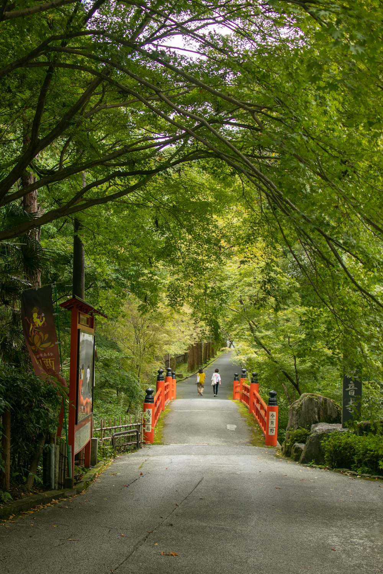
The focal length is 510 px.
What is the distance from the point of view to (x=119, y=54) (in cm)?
600

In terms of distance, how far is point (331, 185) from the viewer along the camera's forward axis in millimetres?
5180

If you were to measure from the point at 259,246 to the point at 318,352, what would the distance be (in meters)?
9.70

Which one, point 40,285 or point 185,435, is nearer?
point 40,285

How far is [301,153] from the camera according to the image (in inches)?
203

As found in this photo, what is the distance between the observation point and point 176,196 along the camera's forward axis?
35.9ft

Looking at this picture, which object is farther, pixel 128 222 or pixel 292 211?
pixel 128 222

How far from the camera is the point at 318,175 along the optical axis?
5402mm

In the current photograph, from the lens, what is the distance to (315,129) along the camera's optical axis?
18.6ft

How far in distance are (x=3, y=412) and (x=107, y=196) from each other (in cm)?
354

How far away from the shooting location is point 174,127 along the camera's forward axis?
8508 millimetres

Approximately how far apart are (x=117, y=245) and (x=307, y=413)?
7058 mm

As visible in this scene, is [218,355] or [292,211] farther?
[218,355]

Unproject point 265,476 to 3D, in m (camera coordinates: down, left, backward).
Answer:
(3.63, -1.41, -9.81)

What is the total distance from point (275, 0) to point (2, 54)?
4.86 m

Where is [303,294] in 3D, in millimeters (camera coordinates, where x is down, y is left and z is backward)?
(102, -1616, -7367)

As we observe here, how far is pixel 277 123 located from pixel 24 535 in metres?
5.73

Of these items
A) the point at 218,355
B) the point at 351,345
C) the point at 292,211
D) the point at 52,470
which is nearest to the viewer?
the point at 292,211

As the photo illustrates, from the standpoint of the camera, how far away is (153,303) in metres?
13.5

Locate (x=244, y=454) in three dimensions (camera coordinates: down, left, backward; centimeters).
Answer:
(457, -145, -1395)

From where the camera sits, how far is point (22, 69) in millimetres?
7582

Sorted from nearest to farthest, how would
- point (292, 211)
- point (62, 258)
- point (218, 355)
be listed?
1. point (292, 211)
2. point (62, 258)
3. point (218, 355)

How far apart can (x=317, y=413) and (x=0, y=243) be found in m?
9.82
